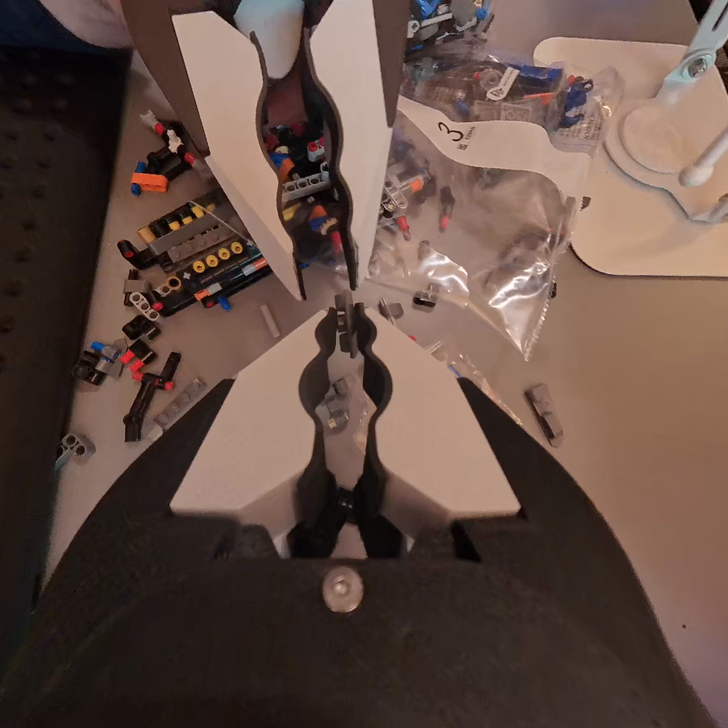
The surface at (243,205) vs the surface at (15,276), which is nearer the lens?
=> the surface at (243,205)
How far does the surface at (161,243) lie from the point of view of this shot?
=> 7.8 inches
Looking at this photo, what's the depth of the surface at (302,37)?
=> 5.2 inches
